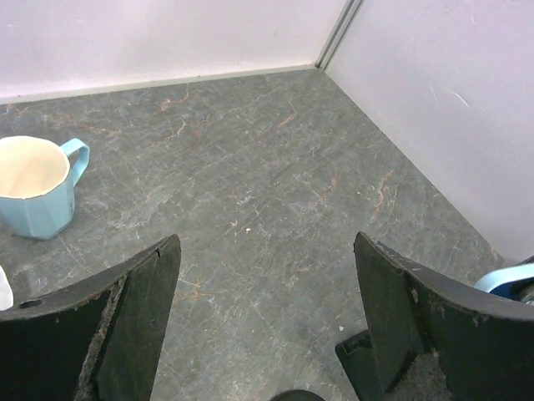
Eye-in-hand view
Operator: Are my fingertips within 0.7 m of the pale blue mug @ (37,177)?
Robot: yes
